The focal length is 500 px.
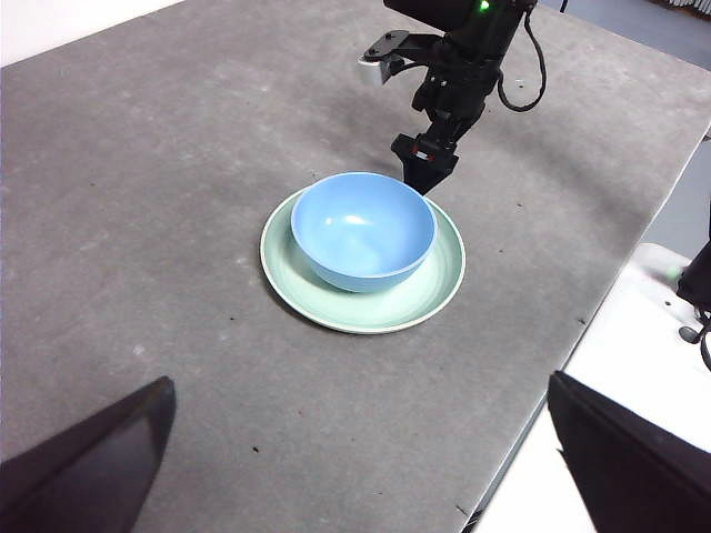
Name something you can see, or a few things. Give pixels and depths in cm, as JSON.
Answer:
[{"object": "green plate", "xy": [438, 283], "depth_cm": 48.8}, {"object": "blue bowl", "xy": [364, 228], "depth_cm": 52.9}]

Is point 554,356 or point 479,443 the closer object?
point 479,443

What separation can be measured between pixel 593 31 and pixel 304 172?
0.630m

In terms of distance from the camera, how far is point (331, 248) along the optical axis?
1.678 ft

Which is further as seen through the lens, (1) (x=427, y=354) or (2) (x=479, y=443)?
(1) (x=427, y=354)

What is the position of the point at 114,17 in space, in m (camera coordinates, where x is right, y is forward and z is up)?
(-0.378, 0.769, 0.380)

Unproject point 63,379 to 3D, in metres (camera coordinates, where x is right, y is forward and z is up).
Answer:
(-0.243, 0.410, -0.091)

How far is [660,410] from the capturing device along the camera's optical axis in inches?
17.09

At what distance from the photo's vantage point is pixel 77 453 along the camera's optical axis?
0.087 metres

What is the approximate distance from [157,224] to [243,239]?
0.091m

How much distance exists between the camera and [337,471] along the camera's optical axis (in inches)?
15.02

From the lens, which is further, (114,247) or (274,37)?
(274,37)

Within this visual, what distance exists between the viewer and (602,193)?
0.612m

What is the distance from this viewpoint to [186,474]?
0.371 m

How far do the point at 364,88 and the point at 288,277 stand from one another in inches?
14.22

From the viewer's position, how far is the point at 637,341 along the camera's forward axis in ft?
1.560

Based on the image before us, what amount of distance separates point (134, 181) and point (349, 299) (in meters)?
0.283

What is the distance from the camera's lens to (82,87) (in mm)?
661
